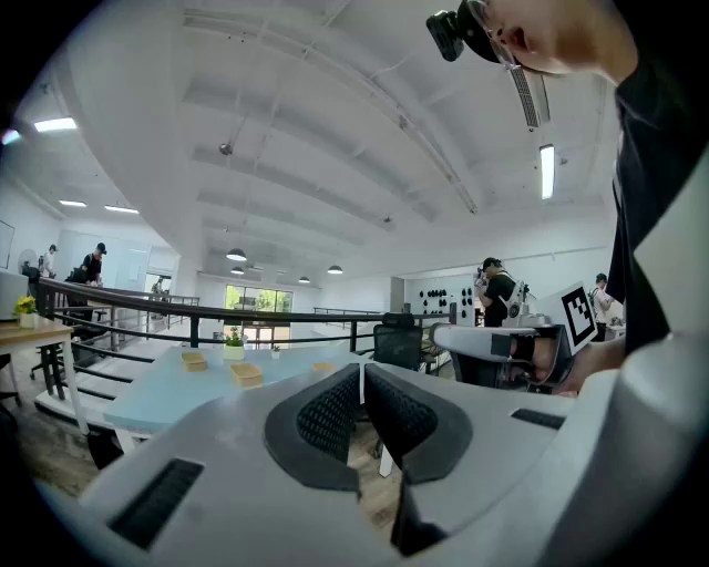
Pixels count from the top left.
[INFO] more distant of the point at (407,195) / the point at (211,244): The point at (211,244).
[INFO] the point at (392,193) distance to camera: 3.33 meters.
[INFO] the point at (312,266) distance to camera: 7.67 meters.
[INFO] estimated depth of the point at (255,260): 6.42 meters.
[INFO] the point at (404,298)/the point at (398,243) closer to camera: The point at (398,243).
